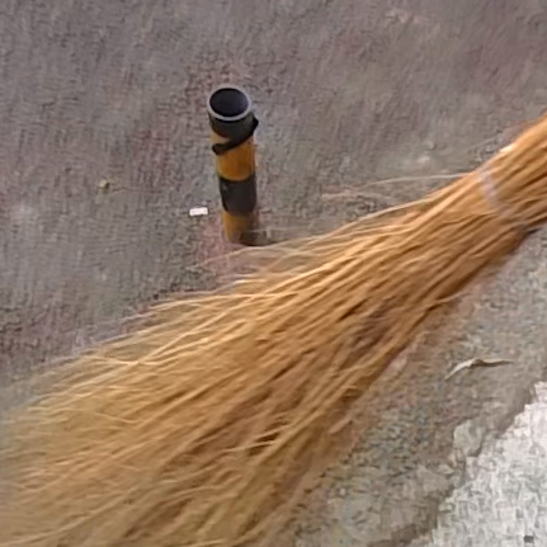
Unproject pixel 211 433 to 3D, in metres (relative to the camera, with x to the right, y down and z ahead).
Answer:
(-0.057, 0.149, 0.676)

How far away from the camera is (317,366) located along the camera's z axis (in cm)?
61.9

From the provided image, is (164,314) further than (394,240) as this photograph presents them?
Yes

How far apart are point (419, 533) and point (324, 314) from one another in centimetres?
57.2

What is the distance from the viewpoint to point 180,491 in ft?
2.307

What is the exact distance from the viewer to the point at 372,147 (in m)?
1.360

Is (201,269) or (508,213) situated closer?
(508,213)

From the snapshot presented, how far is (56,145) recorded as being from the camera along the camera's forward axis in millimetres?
1363

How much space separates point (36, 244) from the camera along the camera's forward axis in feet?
4.109

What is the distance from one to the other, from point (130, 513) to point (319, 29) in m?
1.104

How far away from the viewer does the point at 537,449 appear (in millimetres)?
1091

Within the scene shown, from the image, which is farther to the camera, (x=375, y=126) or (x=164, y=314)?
(x=375, y=126)

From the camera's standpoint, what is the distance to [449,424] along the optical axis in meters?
1.117

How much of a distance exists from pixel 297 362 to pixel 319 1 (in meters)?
1.123

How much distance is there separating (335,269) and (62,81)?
1003mm

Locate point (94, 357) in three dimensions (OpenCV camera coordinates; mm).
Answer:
(-195, 92, 813)

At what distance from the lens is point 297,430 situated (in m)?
0.634

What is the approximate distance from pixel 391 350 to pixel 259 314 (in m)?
0.130

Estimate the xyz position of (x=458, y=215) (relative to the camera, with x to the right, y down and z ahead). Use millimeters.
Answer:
(138, -43, 528)

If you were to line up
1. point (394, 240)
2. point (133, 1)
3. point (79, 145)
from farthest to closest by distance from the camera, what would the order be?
point (133, 1) → point (79, 145) → point (394, 240)

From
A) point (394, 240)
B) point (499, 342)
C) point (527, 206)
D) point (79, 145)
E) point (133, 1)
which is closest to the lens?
point (527, 206)

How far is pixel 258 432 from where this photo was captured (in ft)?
2.144

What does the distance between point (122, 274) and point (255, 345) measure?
62.0cm
